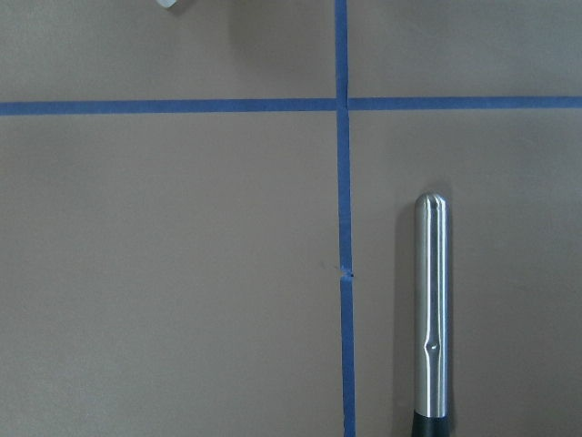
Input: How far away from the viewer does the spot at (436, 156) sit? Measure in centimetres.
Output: 34.2
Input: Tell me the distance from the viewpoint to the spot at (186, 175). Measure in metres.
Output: 0.331
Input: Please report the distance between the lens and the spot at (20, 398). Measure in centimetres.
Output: 33.0
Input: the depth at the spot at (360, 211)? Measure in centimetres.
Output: 34.0
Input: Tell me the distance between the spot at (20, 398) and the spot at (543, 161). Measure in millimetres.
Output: 461
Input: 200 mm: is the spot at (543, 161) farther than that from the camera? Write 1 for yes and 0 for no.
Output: 1
